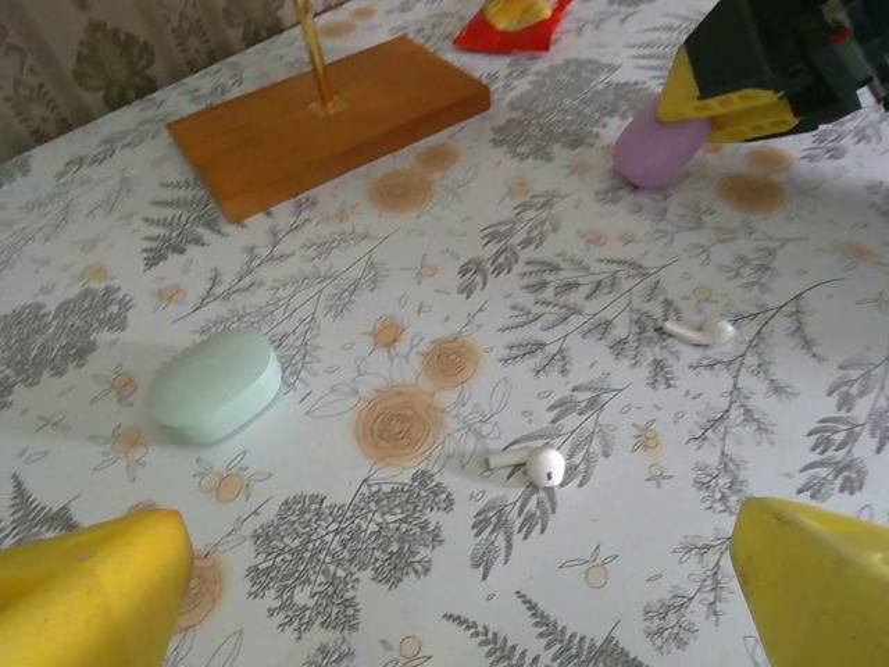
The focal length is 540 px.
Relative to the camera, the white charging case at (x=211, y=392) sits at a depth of 0.24 m.
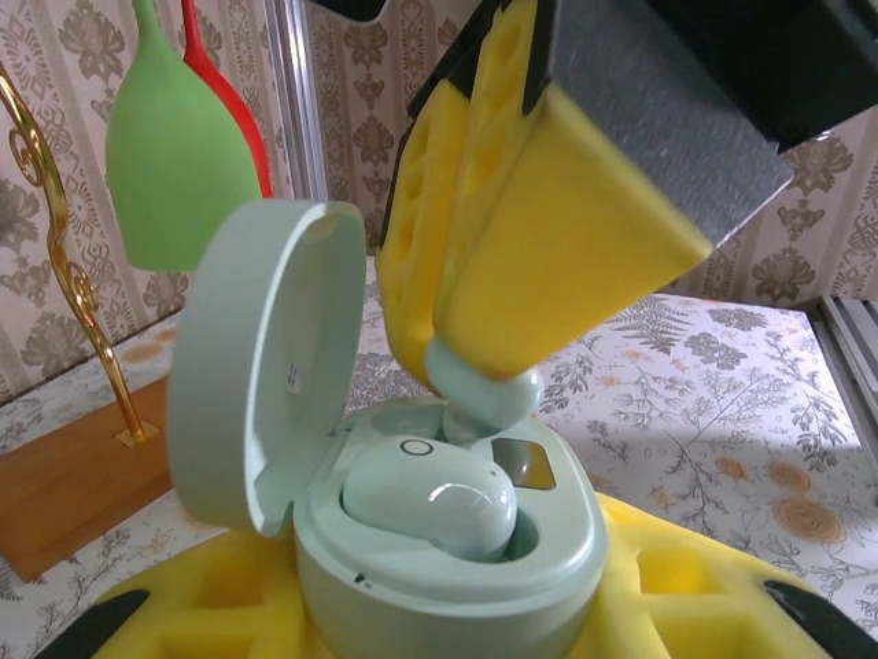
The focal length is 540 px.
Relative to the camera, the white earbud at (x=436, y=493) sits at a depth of 0.06 m.
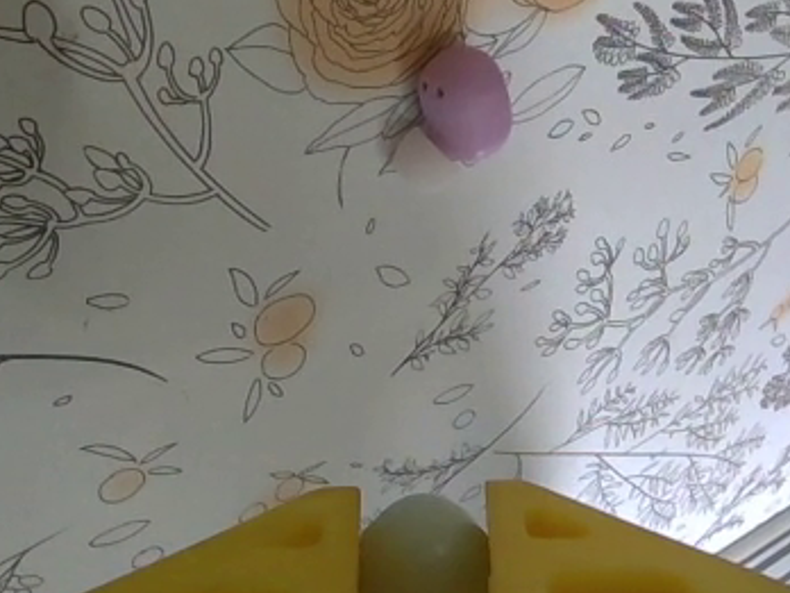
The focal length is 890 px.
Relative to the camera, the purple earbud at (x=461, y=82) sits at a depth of 0.15 m.
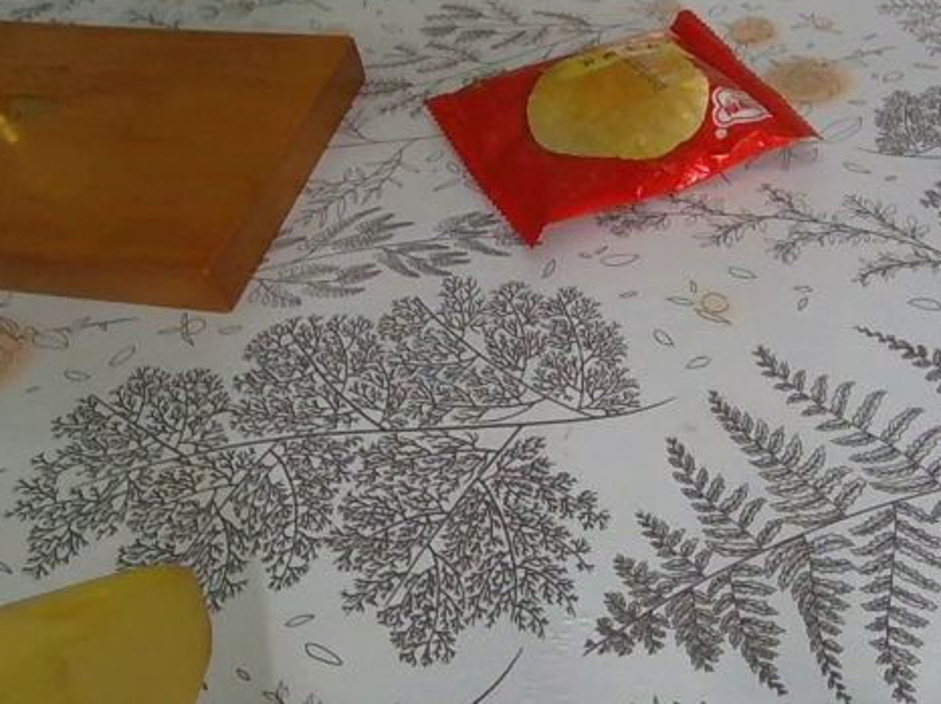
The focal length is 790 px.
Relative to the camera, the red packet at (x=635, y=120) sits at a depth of 0.25 m.
